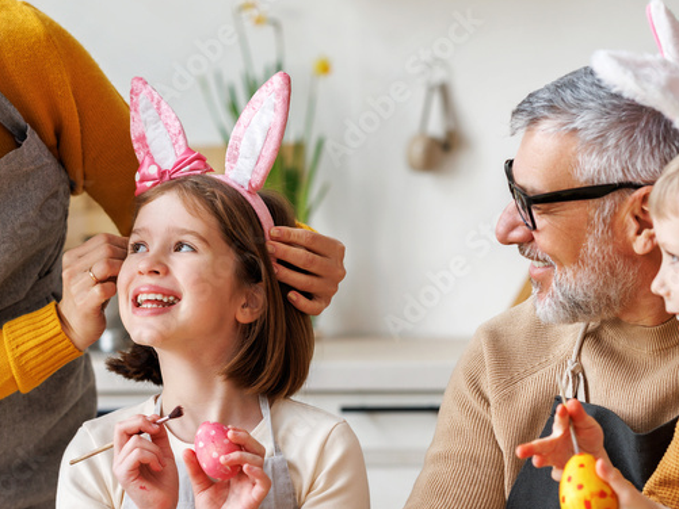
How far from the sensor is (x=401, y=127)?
3.39 meters

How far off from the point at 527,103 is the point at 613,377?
35 centimetres

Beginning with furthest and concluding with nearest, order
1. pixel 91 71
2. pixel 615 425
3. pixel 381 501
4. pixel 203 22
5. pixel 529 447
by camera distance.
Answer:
1. pixel 203 22
2. pixel 381 501
3. pixel 91 71
4. pixel 615 425
5. pixel 529 447

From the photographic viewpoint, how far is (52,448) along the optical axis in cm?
192

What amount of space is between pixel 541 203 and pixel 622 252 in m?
0.11

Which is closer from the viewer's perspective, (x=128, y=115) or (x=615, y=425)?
(x=615, y=425)

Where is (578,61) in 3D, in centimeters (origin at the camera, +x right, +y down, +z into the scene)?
(60, -49, 333)

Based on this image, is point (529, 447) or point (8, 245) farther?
point (8, 245)

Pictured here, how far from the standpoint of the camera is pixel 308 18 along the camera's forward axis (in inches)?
134

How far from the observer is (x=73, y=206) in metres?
3.25

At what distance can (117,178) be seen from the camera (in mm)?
1863

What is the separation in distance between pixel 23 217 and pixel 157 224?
0.25 m

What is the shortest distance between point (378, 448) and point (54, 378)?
1.11 metres

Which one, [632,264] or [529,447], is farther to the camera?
[632,264]

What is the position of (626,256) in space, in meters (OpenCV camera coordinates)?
(0.34, 0.00, 1.56)

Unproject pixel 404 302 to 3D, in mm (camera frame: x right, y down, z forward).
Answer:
(169, 126, 3397)

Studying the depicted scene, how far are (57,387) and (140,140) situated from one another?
1.41 feet

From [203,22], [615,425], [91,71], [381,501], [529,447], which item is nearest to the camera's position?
[529,447]

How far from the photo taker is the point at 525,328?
171cm

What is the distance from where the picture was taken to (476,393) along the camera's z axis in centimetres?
168

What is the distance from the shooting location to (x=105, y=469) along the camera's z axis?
1.61 metres

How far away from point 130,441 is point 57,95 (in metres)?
0.58

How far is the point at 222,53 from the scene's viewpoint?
3.42m
